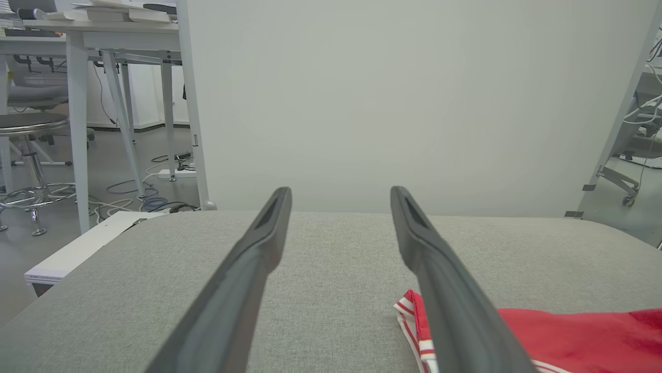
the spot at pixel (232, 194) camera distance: 79.8 centimeters
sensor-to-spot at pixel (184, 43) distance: 63.6 centimeters
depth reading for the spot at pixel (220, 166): 76.4 centimeters
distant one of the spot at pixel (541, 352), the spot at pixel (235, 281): the spot at pixel (541, 352)
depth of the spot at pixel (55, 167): 167.7 centimeters
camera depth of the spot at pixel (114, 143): 233.5 centimeters
